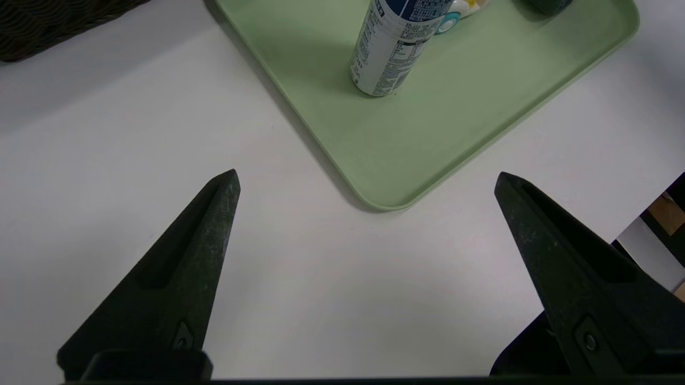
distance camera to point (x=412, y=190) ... 29.3cm
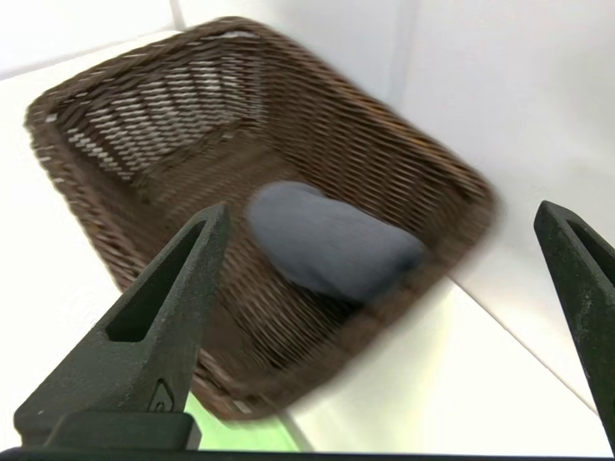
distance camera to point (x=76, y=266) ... 35.0cm
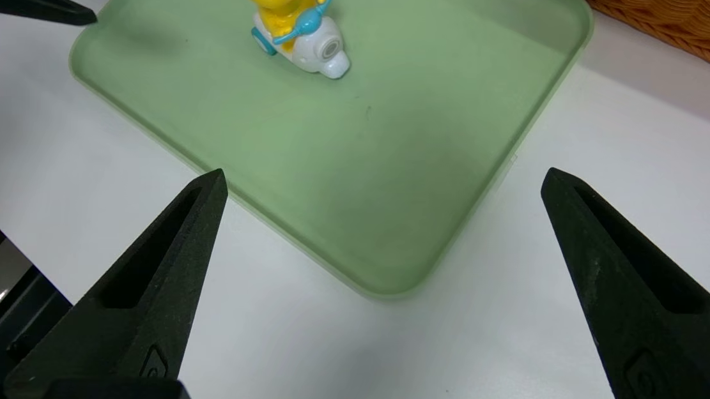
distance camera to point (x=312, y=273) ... 29.4cm
